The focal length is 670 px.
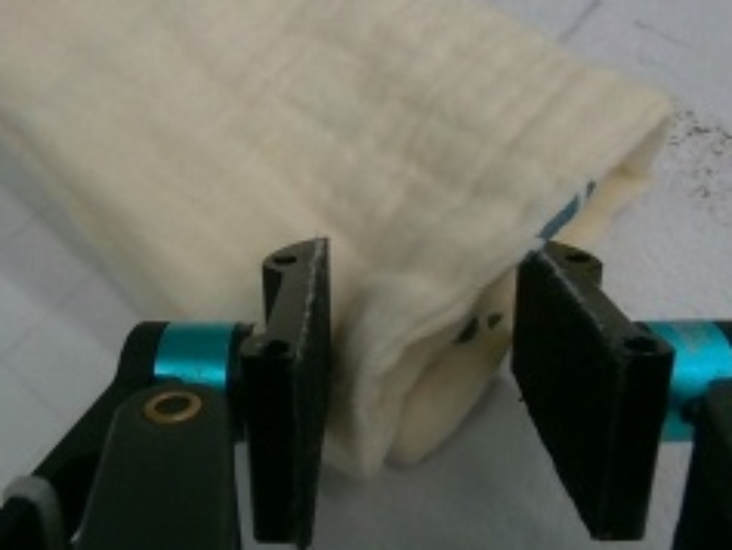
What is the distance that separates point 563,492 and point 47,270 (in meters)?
0.099

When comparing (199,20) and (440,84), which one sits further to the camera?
(199,20)

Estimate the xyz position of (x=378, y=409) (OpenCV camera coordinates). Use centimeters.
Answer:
(0.2, 1.8, 8.9)

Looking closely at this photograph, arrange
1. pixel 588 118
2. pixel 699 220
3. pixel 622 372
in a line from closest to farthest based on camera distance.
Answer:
pixel 622 372 < pixel 588 118 < pixel 699 220

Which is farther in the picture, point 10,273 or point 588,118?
point 10,273

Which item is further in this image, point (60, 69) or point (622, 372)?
point (60, 69)

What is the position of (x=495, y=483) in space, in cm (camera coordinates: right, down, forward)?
(2.0, 3.2, 10.2)

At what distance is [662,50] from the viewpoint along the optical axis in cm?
14.6

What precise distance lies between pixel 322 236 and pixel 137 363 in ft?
0.123

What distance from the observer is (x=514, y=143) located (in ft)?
0.317

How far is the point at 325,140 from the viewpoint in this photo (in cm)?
10.9

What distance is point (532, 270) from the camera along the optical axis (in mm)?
89

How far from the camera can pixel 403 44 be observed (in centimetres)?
11.2

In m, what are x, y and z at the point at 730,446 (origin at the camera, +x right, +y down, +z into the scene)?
(0.032, 0.015, 0.060)

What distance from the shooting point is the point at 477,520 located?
0.327ft

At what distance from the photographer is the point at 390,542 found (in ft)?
0.324

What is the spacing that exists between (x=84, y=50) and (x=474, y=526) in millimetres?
111

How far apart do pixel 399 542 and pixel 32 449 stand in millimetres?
61

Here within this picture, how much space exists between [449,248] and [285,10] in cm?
6.2

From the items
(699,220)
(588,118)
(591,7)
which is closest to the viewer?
(588,118)

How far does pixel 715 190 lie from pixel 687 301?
0.085ft

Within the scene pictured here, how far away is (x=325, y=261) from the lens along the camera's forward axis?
93 millimetres

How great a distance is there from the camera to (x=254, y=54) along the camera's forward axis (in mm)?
121
